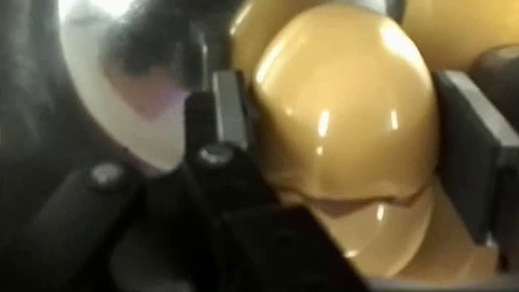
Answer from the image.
The breadth of the tan egg @ 340,84 is about 4 cm.
The tan egg @ 340,84 lies at roughly 15 cm from the camera.
